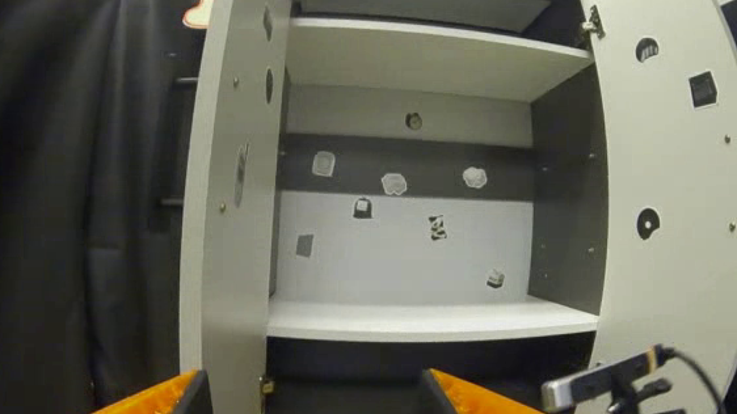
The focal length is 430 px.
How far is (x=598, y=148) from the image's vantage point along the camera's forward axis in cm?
58.4

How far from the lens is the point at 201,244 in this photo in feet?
0.739

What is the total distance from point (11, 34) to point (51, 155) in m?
0.272

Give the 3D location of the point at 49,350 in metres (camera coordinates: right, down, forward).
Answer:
(-0.566, 0.310, 0.556)

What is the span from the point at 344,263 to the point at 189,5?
2.466ft

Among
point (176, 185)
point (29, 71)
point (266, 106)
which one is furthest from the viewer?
point (176, 185)

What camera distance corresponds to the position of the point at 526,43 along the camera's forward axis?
1.863 feet

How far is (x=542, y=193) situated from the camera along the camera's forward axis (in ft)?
2.592

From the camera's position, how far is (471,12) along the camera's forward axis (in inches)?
29.41

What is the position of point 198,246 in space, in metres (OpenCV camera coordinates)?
(-0.097, 0.027, 0.225)

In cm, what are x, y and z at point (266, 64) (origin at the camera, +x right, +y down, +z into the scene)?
(-9.6, -15.7, 37.6)

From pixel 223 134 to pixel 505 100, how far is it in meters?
0.724

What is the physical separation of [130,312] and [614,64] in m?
1.013

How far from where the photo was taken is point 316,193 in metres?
0.782

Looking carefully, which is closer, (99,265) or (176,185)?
(99,265)

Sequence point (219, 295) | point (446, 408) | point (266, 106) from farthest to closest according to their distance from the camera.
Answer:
point (266, 106)
point (219, 295)
point (446, 408)

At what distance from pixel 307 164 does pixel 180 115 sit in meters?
0.311

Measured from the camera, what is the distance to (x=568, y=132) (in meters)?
0.682

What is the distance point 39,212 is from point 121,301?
26.8cm

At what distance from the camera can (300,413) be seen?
1.845ft

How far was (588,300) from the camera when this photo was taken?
1.923ft

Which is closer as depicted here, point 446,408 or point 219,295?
point 446,408

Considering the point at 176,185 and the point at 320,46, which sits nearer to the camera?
the point at 320,46
